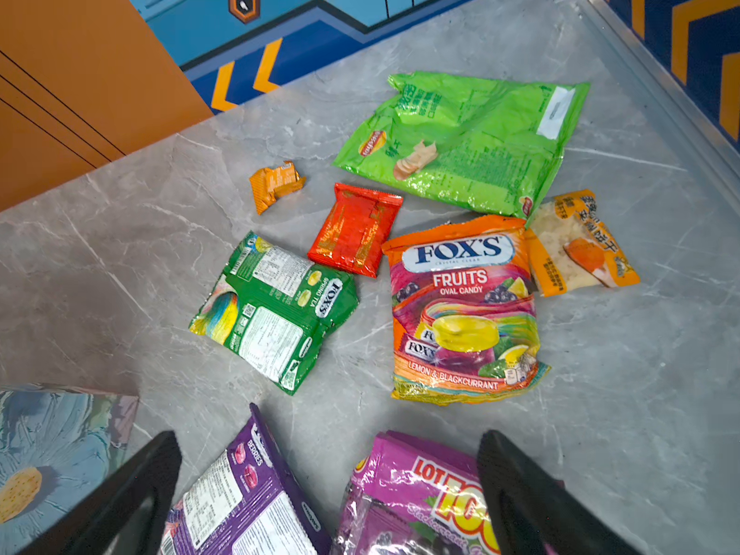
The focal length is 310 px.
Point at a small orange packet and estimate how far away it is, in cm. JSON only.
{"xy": [354, 232], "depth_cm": 35.5}
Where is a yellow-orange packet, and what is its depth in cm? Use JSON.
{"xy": [567, 226], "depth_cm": 28.5}
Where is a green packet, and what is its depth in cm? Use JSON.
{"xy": [280, 301], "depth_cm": 34.0}
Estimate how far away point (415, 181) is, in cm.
34.4
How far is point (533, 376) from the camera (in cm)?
24.8
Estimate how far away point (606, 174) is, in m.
0.309
